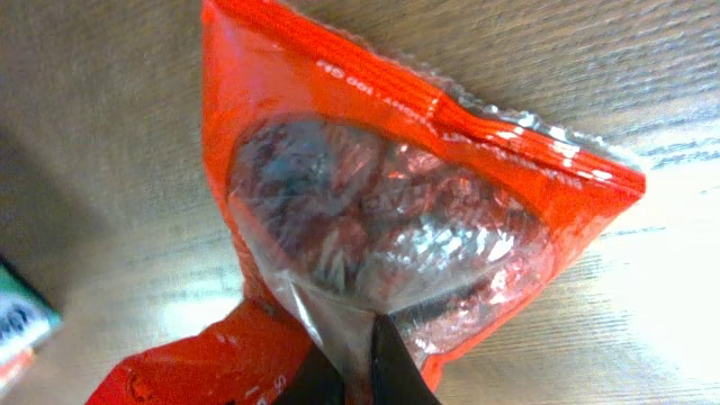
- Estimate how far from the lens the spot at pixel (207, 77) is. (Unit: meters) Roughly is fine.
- 0.11 m
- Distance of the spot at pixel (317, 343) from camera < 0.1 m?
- Yes
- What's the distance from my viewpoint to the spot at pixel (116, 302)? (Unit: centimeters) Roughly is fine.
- 15 cm
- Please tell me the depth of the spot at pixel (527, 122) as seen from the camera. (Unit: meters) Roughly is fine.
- 0.10 m
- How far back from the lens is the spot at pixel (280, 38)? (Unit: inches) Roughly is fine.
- 4 in
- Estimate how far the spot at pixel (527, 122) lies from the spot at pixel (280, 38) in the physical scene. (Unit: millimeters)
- 68 mm
